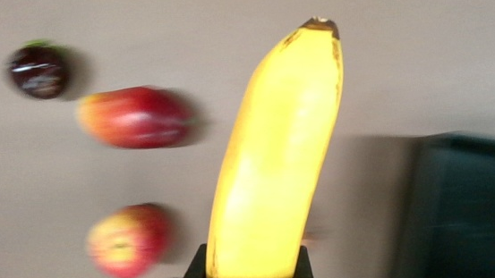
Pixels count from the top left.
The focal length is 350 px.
The banana lies at roughly 121 mm from the camera.
The dark fruit lies at roughly 357 mm from the camera.
The mango lies at roughly 340 mm from the camera.
The box lies at roughly 367 mm from the camera.
The apple lies at roughly 346 mm from the camera.
End to end, the mango spans about 121 mm.
Measured across, the mango comes to 63 mm.
